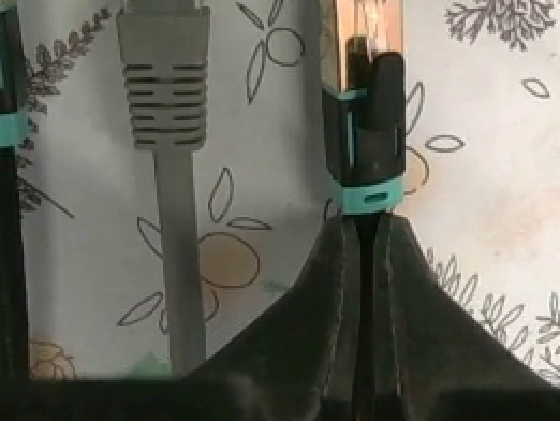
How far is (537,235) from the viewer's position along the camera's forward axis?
0.159 metres

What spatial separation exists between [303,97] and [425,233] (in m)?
0.035

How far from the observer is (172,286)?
15.6 cm

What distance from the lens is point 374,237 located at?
13.3cm

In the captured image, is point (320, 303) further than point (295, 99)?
No

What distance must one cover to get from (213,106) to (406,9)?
3.7 centimetres

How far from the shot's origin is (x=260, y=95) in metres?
0.147

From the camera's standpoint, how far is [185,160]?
143 millimetres

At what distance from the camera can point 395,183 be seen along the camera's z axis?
0.138 metres

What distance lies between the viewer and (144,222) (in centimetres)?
15.6

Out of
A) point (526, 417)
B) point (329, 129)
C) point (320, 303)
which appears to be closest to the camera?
point (526, 417)

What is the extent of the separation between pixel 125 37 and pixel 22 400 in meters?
0.100

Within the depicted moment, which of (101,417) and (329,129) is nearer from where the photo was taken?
(101,417)

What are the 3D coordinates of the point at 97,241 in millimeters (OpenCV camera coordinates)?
(-32, 5, 157)

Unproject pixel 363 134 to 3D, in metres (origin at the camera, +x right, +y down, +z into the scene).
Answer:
(0.013, -0.012, 0.134)

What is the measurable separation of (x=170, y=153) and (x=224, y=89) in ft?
0.050

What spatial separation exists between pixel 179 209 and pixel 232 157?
1.3 centimetres

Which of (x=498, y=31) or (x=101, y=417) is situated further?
(x=498, y=31)

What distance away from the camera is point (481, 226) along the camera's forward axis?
15.8cm

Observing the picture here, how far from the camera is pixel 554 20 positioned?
0.469ft

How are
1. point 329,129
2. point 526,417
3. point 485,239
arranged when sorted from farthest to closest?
point 485,239 → point 329,129 → point 526,417

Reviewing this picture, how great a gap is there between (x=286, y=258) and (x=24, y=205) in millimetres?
47

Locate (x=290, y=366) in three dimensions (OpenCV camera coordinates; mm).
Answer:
(1, 15, 85)
